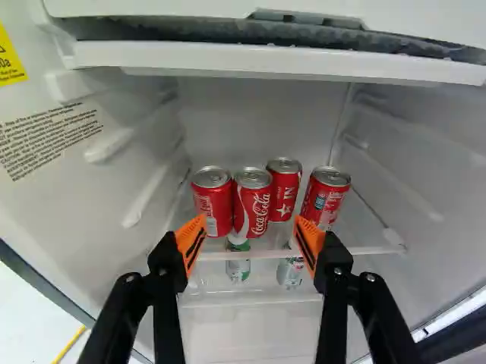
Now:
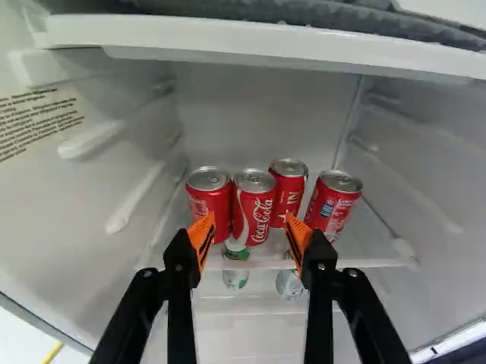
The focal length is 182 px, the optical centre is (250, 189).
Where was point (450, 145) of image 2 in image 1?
[431, 140]
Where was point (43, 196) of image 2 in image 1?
[74, 194]
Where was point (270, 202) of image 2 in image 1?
[268, 196]
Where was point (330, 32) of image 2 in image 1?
[311, 50]
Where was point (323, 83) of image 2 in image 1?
[315, 85]
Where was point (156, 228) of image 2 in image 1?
[164, 224]
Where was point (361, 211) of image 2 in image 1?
[351, 203]
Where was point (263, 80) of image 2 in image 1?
[259, 84]
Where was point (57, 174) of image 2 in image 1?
[84, 175]
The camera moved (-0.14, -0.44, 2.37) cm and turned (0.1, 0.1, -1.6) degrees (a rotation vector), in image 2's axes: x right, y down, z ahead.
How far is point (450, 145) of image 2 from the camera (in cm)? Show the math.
Same point in image 1: (431, 140)
Lens distortion: too large to triangulate
Depth: about 21.9 cm
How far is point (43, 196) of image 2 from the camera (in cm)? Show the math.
Same point in image 1: (74, 194)
Lens distortion: too large to triangulate
Depth: about 11.7 cm
